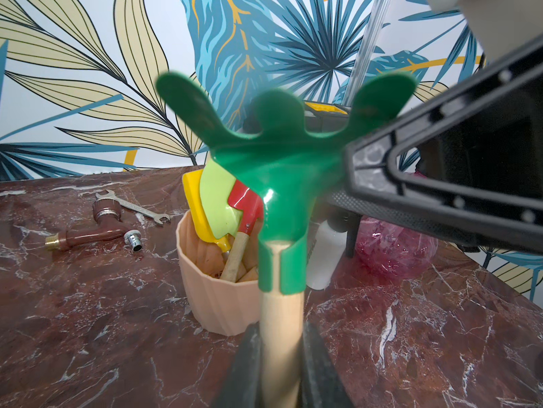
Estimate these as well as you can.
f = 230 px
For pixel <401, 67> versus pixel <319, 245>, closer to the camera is pixel <319, 245>.
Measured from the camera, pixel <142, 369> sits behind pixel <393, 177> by 0.19 m.
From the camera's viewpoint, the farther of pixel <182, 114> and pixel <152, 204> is pixel <152, 204>.
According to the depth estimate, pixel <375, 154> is 0.07 m from the camera.
